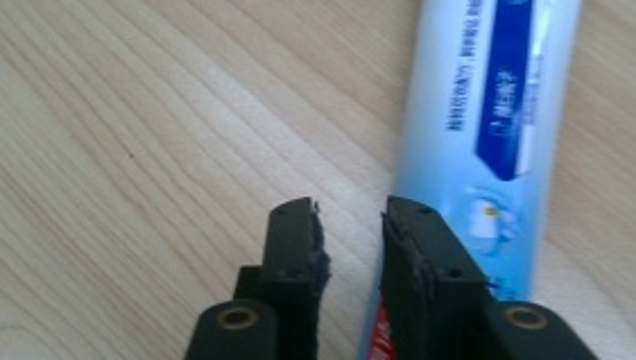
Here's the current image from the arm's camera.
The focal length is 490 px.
Prompt: From this vantage point, how far off is the spot at pixel column 184, row 186 in inches? Answer in JSON.
Response: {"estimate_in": 6.4}

Prompt: please estimate depth for the spot at pixel column 351, row 349
Report lengths in inches. Answer in JSON.
Response: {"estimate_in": 5.3}

Prompt: Please determine whether the spot at pixel column 80, row 100 is closer to the camera than the spot at pixel column 571, row 139. Answer in JSON.
Response: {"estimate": false}

Prompt: From the camera, how far is the spot at pixel column 623, row 71 in inches? Answer in JSON.
Response: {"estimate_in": 6.3}

Prompt: How far does the camera sit from the spot at pixel column 542, row 48 in inches? Answer in JSON.
Response: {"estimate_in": 5.4}

